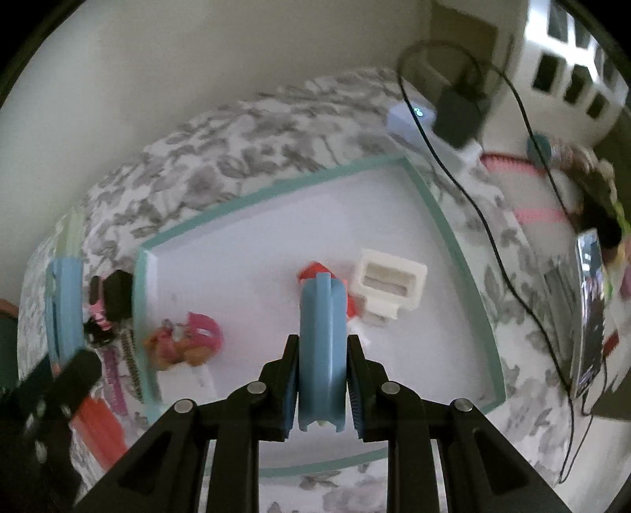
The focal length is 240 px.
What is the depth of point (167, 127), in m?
0.35
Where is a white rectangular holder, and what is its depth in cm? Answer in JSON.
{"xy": [390, 280], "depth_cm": 16.8}
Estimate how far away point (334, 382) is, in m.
0.09
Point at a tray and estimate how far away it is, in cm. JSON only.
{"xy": [420, 227], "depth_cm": 20.2}
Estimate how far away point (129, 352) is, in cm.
19.0
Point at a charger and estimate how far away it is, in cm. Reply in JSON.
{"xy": [457, 115], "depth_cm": 16.2}
